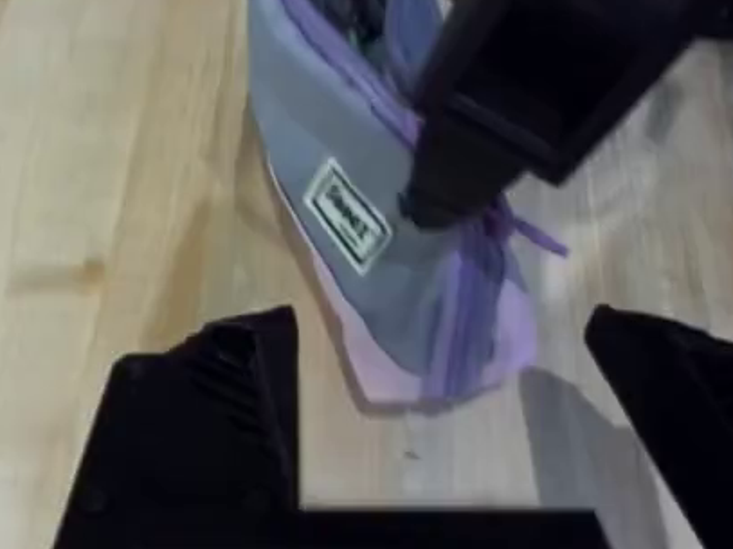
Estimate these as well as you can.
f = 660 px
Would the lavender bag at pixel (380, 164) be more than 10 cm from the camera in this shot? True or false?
True

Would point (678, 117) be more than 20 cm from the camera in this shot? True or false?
True

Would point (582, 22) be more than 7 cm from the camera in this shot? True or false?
True

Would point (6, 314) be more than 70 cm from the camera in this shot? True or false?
False

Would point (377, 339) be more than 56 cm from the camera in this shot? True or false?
False

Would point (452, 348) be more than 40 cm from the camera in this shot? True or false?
False

